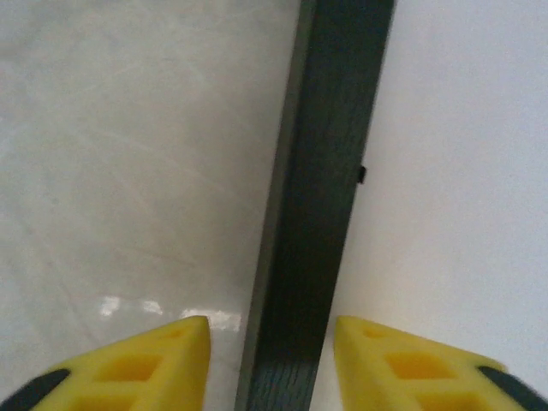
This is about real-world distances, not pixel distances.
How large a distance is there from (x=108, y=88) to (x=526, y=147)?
0.132 meters

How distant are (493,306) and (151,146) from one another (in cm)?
13.0

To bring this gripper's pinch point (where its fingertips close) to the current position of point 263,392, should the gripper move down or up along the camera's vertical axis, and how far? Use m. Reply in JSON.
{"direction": "down", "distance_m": 0.017}

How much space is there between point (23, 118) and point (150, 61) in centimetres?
3.9

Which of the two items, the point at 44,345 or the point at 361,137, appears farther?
the point at 44,345

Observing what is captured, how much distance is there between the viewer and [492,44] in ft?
0.333

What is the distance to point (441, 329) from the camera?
12.1cm

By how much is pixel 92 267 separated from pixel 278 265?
0.199ft

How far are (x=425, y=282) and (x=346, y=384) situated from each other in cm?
5.3

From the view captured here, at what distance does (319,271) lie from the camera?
0.291ft

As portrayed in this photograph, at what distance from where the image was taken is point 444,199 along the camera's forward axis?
0.362ft

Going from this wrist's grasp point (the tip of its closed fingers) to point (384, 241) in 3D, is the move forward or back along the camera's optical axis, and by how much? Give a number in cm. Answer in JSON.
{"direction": "forward", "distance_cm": 1.9}

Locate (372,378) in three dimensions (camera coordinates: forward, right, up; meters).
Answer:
(0.061, 0.019, -0.031)

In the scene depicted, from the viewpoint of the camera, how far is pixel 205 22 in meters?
0.093

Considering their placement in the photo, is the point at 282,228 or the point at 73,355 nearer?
the point at 282,228

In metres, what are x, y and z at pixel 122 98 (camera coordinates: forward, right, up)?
(0.095, -0.042, 0.031)

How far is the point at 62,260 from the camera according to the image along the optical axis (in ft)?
0.338

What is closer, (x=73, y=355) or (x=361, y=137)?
(x=361, y=137)

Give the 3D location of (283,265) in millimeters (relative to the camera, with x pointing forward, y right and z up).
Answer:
(86, 4, -15)

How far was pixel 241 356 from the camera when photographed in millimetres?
116

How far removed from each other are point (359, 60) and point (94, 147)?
7.6 cm

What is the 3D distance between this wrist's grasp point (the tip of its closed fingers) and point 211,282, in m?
0.028

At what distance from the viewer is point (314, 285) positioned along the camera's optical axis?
89 mm

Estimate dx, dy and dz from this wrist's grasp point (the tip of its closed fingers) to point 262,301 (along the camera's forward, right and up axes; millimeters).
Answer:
(-5, -3, 10)

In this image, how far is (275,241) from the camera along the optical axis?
8.4cm
